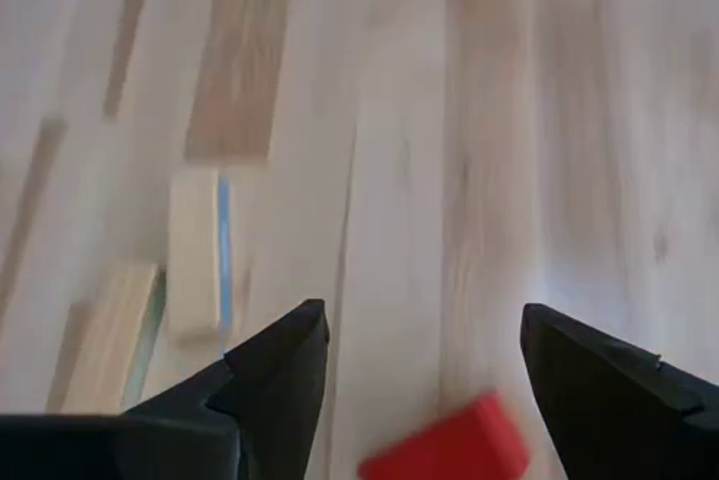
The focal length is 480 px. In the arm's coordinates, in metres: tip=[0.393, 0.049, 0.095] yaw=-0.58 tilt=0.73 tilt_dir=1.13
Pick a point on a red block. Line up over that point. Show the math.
Red block: pixel (445, 448)
Going straight down, the gripper lands at: (444, 368)
Gap right in the picture ≈ -0.001 m
Gap up in the picture ≈ -0.029 m
Picture right, in the arm's axes = (cos(yaw), sin(yaw)) = (cos(-0.58), sin(-0.58)) = (0.836, -0.548)
Picture up, in the arm's axes = (-sin(yaw), cos(yaw)) = (0.548, 0.836)
Move = gap right × picture right + gap up × picture up = -0.001 × (0.836, -0.548) + (-0.029) × (0.548, 0.836) = (-0.017, -0.024) m
New position = tip + move = (0.393, 0.049) + (-0.017, -0.024) = (0.376, 0.025) m
Length of the move = √((-0.017)² + (-0.024)²) = 0.029 m
Lined up to begin with (within 0.02 m)? 0.029 ≥ 0.02, so no
